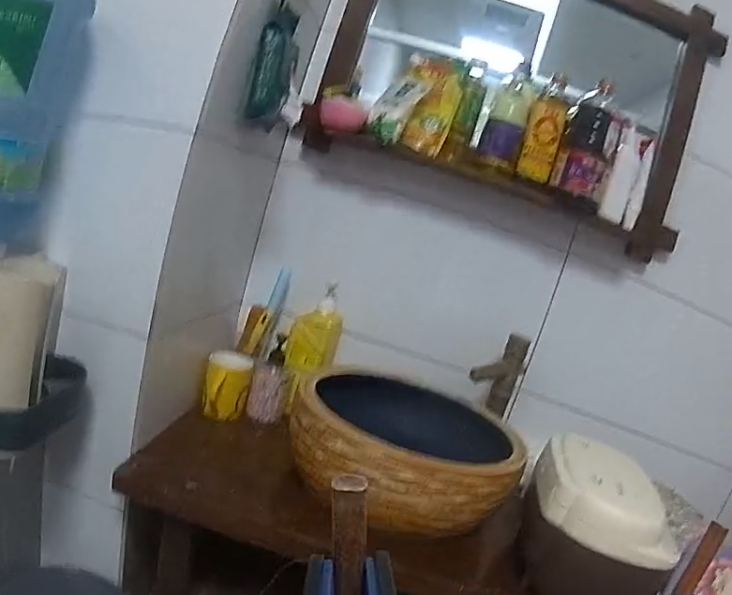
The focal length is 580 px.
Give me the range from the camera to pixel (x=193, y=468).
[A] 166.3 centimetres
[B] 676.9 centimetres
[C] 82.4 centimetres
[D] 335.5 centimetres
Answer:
C
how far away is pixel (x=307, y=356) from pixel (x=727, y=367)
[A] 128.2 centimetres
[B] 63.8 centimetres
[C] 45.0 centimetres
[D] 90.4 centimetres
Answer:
D
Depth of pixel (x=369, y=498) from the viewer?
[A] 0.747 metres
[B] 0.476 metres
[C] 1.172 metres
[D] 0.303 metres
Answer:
A
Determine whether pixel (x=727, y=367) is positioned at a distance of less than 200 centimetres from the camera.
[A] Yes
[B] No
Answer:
A
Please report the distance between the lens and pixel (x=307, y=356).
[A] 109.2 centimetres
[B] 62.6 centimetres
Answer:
A
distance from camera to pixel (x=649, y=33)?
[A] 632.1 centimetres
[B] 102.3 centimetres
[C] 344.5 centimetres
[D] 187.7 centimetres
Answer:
B
